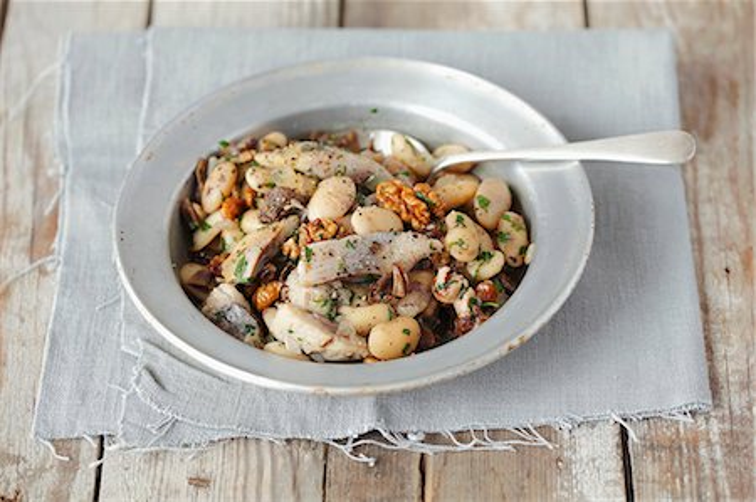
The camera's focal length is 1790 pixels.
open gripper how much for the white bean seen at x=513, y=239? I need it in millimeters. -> Approximately 14mm.
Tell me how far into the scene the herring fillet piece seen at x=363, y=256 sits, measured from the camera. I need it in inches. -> About 30.9in from the camera.
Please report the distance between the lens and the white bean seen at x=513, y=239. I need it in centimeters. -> I'd say 81.3cm.
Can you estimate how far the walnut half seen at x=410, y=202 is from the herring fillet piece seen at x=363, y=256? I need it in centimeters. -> 3.7cm or so.
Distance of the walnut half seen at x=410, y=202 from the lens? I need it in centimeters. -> It's 80.3cm away.
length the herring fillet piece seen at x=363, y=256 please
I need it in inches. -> around 2.5in
